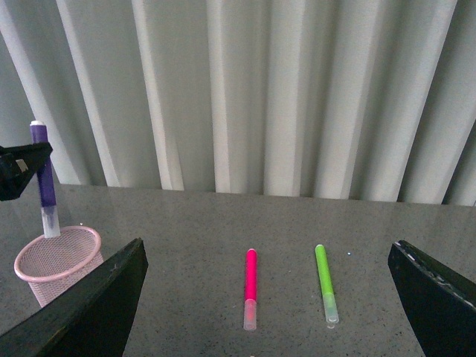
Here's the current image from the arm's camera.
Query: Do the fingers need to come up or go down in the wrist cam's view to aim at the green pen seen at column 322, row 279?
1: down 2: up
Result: 1
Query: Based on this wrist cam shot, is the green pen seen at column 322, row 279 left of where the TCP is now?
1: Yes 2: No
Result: 2
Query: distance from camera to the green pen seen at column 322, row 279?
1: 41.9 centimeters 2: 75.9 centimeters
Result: 1
